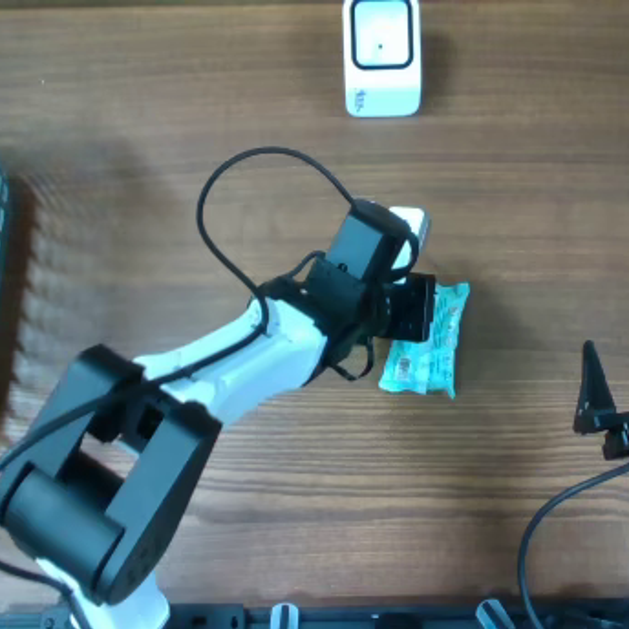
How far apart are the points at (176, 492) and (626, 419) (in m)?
0.39
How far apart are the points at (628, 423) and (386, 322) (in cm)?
23.3
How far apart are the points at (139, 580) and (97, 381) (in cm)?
12.3
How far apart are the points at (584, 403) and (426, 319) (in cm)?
16.4
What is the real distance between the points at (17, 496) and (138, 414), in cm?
7.9
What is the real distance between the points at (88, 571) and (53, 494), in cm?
4.7
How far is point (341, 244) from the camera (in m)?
0.69
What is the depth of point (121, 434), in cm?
50.4
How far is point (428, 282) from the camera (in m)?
0.79
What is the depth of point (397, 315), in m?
0.79
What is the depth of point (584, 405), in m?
0.74
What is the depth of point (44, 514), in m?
0.47
